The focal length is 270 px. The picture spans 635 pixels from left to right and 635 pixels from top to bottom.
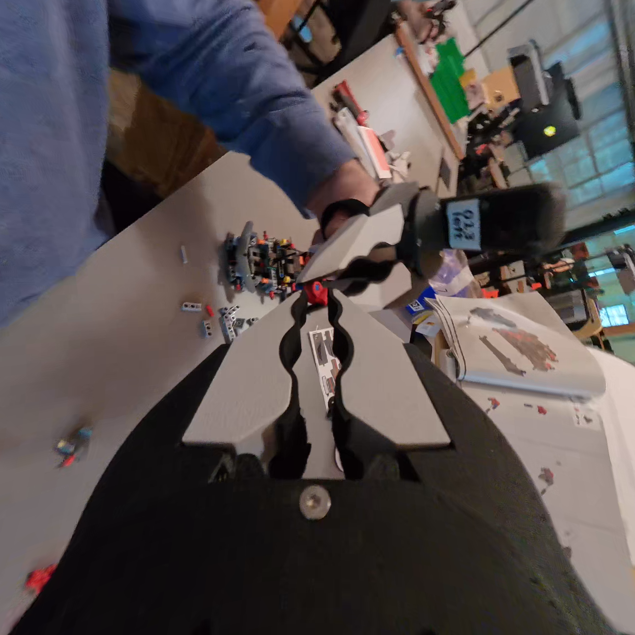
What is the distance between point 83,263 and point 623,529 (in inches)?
27.20

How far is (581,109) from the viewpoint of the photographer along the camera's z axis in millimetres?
4758

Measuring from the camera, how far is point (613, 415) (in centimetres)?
39.4

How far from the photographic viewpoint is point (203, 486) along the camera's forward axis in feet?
0.170

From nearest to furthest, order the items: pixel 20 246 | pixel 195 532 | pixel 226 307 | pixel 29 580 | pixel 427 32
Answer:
pixel 195 532, pixel 20 246, pixel 29 580, pixel 226 307, pixel 427 32

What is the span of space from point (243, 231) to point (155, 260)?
124mm

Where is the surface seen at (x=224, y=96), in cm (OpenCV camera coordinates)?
(-9.1, -21.7, 26.1)

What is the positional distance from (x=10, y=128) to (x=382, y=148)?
3.145 ft

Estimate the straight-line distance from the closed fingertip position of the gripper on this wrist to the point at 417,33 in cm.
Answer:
215.1

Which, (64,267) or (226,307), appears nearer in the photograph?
(64,267)

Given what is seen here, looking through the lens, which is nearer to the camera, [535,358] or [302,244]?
[535,358]

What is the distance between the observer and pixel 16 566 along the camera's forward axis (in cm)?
20.7

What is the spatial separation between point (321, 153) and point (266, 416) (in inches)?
10.48

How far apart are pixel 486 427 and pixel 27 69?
11.25 inches

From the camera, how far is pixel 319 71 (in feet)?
6.835

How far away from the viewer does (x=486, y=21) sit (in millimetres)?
4398

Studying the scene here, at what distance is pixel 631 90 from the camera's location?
4213 mm

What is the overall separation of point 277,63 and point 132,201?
11.31 inches

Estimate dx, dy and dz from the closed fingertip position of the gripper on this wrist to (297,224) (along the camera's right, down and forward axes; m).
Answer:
(-0.039, -0.167, 0.367)

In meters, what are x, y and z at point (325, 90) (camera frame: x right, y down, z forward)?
(0.021, -0.614, 0.721)

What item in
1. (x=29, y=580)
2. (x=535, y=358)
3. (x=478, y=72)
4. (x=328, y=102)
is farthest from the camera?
(x=478, y=72)

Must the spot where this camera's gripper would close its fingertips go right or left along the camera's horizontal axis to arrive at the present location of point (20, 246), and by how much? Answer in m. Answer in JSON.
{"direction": "left", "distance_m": 0.211}

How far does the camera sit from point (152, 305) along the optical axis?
314 mm

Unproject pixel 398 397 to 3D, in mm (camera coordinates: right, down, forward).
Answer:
(23, 22, 75)

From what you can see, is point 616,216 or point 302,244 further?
point 616,216

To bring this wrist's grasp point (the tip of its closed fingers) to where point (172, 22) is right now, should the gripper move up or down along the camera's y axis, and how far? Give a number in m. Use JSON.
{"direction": "up", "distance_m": 0.231}

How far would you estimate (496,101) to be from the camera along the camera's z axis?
5.756ft
